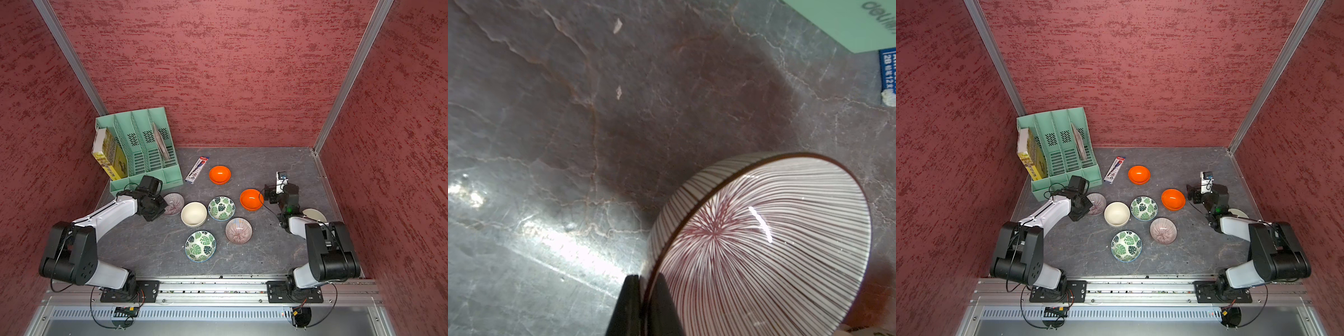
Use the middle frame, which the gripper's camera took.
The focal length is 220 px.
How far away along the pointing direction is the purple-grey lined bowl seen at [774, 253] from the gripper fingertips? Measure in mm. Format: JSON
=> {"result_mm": 31}
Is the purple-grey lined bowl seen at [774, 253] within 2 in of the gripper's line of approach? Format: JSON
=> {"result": false}
